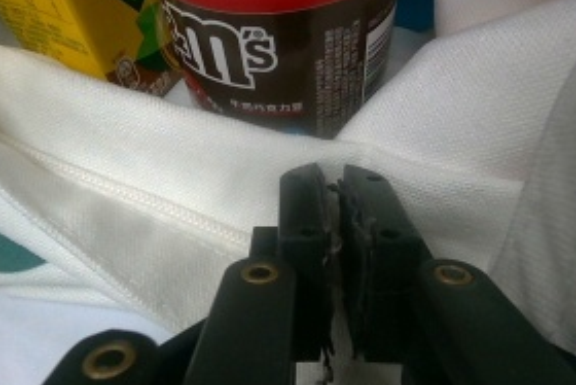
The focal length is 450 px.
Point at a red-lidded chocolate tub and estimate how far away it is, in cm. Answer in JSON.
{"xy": [282, 40], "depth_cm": 10.0}
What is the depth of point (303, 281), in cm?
7.3
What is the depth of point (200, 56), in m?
0.110
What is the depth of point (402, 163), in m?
0.103
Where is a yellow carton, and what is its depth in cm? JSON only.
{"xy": [44, 1], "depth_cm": 12.5}
